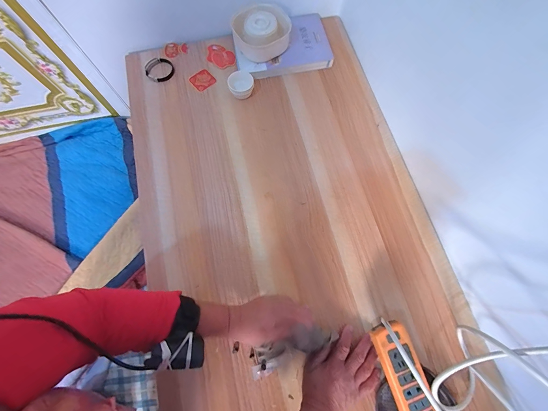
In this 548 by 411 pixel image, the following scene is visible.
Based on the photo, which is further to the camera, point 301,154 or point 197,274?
point 301,154

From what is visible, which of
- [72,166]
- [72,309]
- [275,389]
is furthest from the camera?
[72,166]

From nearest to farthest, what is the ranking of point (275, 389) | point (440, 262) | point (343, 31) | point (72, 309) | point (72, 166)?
point (72, 309) → point (275, 389) → point (440, 262) → point (343, 31) → point (72, 166)

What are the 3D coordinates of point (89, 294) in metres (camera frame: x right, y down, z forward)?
(-0.242, 0.117, 0.331)

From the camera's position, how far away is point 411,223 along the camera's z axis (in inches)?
21.03

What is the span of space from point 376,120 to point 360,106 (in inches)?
2.10

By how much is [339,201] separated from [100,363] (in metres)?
0.777

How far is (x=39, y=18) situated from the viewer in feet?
1.945

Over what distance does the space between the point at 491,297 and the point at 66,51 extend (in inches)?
43.27

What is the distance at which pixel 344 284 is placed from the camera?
49.5 cm

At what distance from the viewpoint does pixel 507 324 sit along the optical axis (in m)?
0.414

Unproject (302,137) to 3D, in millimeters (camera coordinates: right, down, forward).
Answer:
(68, -160, 597)

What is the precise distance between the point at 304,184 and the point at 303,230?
0.104 metres

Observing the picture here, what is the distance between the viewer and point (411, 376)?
411 millimetres

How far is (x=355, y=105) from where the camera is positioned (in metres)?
0.626

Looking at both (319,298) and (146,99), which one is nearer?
(319,298)

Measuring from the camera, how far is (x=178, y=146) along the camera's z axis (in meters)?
0.588

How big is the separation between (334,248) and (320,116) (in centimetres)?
31.8

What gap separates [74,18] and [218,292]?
2.918 ft

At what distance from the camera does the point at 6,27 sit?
0.586 metres

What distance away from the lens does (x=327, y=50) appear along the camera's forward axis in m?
0.650

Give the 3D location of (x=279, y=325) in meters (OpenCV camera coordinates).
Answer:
(0.010, 0.192, 0.407)

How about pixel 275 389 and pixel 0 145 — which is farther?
pixel 0 145
